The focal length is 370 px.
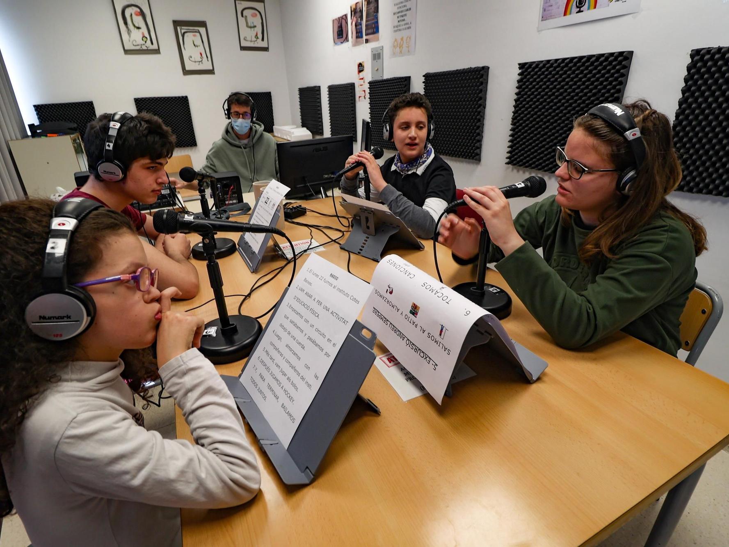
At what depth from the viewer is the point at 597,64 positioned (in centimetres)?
167

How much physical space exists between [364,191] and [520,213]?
82 centimetres

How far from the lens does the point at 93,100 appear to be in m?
3.69

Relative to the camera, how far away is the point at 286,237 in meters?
0.99

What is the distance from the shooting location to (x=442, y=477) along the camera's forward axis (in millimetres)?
632

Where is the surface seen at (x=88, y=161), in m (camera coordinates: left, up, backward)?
(1.14, 0.46, -1.49)

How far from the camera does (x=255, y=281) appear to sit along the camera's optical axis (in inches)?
52.4

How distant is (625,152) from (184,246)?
1.46 metres

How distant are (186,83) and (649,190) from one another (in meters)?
4.51

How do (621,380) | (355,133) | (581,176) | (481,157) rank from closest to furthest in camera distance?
(621,380)
(581,176)
(481,157)
(355,133)

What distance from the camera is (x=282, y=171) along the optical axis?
200cm

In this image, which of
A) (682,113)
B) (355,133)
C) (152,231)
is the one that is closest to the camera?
(682,113)

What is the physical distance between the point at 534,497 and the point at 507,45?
2.23m

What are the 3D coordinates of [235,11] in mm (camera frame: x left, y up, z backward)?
(1438, 2912, -4081)

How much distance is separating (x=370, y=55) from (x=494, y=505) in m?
3.41

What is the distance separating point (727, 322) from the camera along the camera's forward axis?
1.53 meters

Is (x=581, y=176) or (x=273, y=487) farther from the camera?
(x=581, y=176)

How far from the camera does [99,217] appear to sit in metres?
0.62

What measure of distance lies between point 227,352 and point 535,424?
2.29ft

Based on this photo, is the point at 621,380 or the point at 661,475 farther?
the point at 621,380

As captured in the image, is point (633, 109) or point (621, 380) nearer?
point (621, 380)

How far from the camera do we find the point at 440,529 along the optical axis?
56 cm

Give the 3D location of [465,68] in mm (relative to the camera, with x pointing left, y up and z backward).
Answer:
(-623, 1272, -2332)
